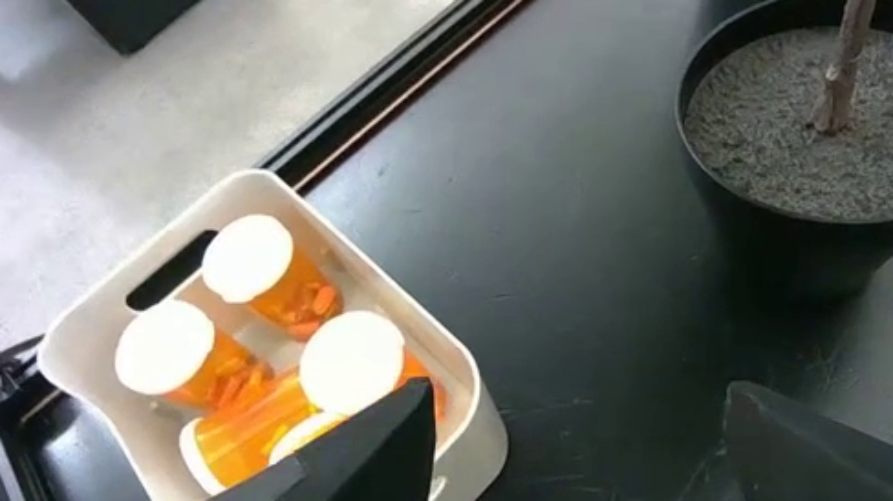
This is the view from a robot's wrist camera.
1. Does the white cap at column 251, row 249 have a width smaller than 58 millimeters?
yes
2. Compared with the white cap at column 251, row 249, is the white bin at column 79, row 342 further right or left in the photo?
left
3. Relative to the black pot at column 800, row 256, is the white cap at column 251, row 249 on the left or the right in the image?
left
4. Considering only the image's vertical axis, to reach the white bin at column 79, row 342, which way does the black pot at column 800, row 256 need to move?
down
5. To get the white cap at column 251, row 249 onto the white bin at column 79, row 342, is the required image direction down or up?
down
